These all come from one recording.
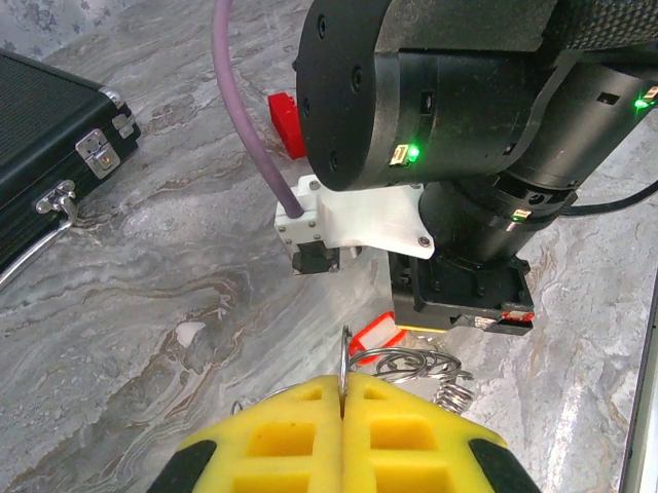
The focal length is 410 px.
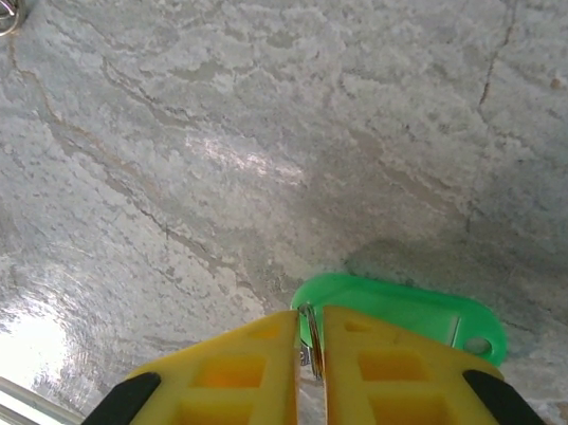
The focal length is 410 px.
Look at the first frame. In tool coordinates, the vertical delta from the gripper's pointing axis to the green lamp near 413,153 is 0.047 metres up.
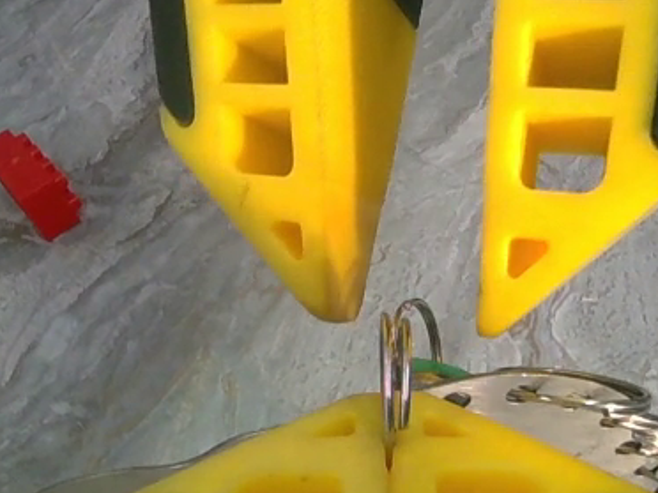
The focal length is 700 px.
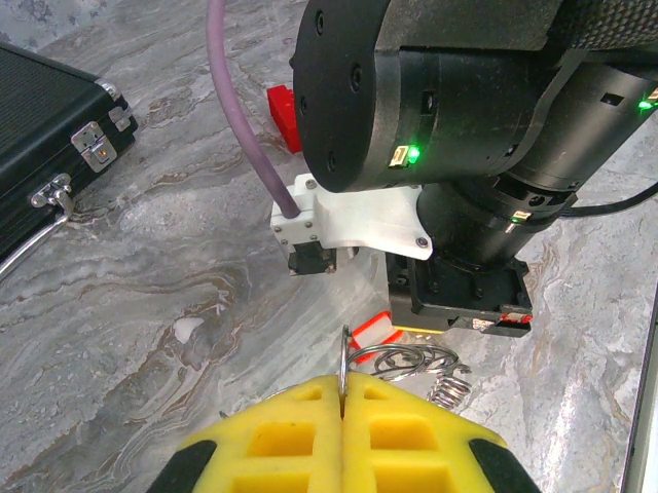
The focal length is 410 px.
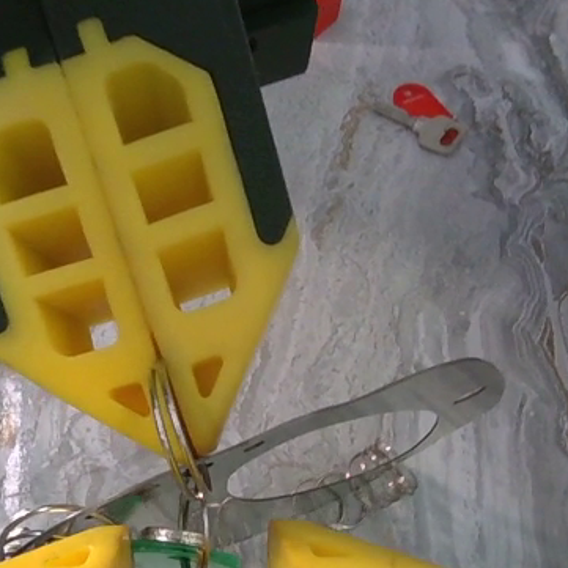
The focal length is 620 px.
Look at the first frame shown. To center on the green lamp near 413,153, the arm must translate right.
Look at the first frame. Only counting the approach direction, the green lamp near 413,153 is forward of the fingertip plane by 0.043 metres.
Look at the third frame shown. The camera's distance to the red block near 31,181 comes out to 0.342 metres.
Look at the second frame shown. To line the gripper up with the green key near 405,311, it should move 0.020 metres right and 0.006 metres up.
